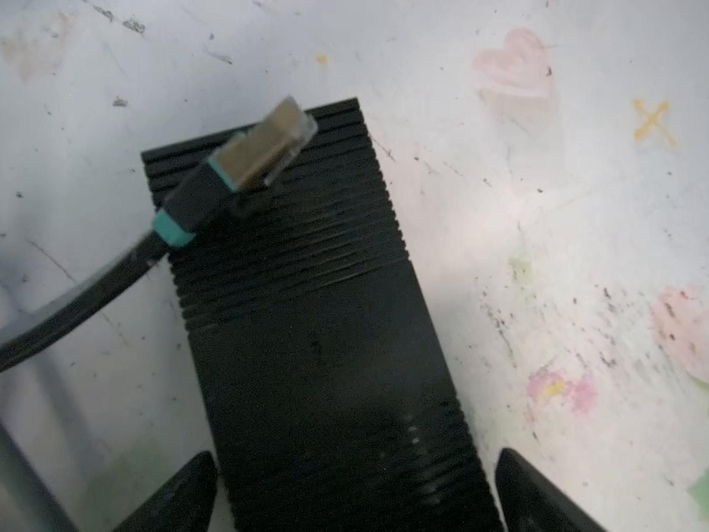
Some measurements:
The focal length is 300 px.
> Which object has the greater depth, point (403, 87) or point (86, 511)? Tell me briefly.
That would be point (403, 87).
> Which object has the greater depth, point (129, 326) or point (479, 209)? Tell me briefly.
That would be point (479, 209).
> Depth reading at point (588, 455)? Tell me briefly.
Maybe 106 mm.
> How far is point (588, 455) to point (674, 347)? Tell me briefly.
approx 56 mm
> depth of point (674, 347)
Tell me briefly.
I'd say 119 mm.
